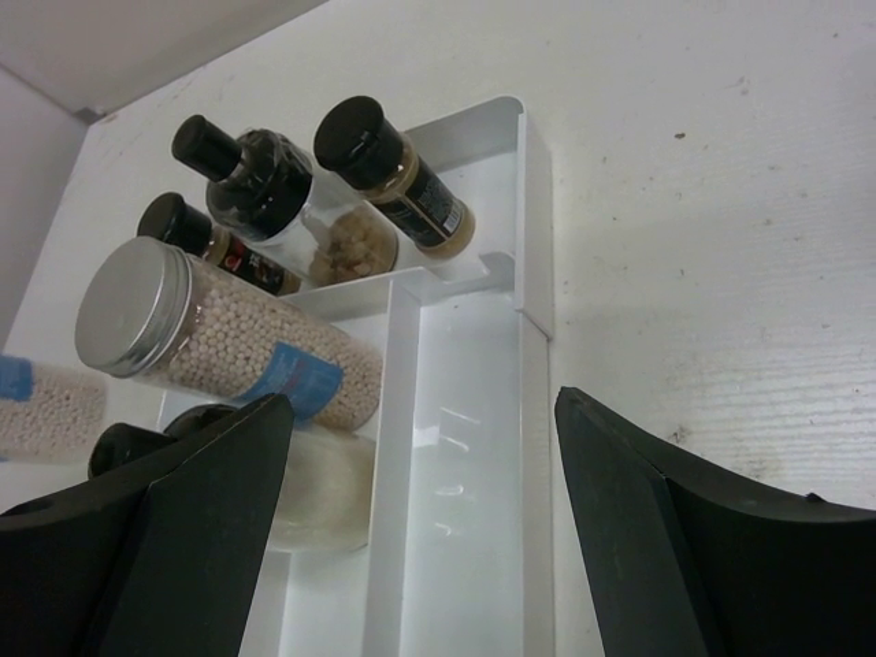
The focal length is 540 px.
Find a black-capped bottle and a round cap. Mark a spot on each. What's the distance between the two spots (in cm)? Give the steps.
Black-capped bottle: pixel (290, 208), depth ≈ 28.2 cm
Round cap: pixel (132, 308), depth ≈ 20.8 cm
Gap across the image ≈ 7.0 cm
Depth gap = 28.2 − 20.8 = 7.4 cm
Straight-line distance = √(gap across the image² + depth gap²) = √(7.0² + 7.4²) = 10.2 cm
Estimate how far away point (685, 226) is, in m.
0.271
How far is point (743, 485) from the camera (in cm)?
8.0
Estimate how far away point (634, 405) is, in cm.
25.3
